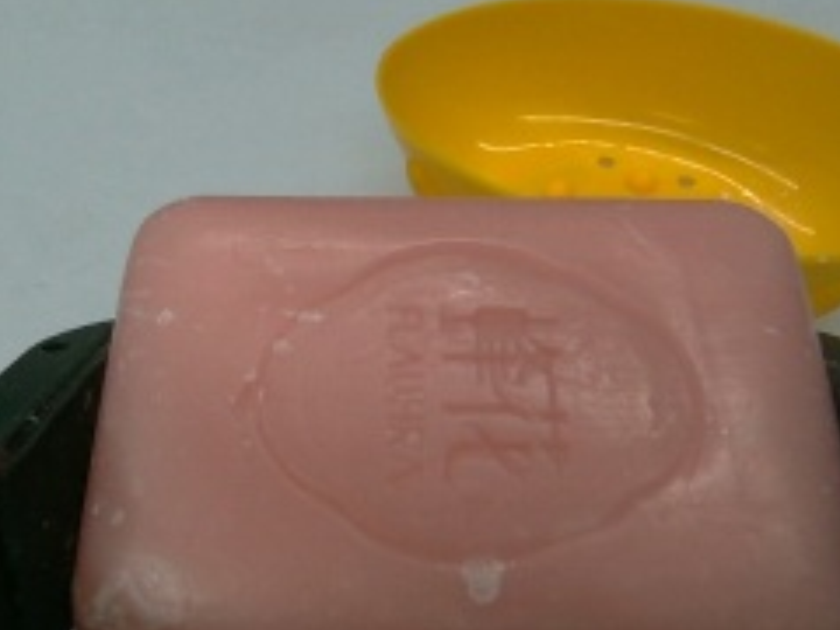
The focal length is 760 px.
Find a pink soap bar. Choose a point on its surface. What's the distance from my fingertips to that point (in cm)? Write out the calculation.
Where the fingertips would meet: at (440, 380), depth ≈ 11.2 cm
Pink soap bar: at (470, 460), depth ≈ 7.1 cm
Forward = object depth − fingertip depth = 7.1 − 11.2 = -4.1 cm
Right of the fingertips ≈ 0.0 cm
Down from the fingertips ≈ 0.5 cm
Straight-line distance = √(forward² + right² + down²) = √((-4.1)² + 0.0² + 0.5²) = 4.1 cm
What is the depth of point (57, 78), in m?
0.286
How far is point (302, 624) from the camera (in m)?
0.067
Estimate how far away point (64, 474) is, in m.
0.076
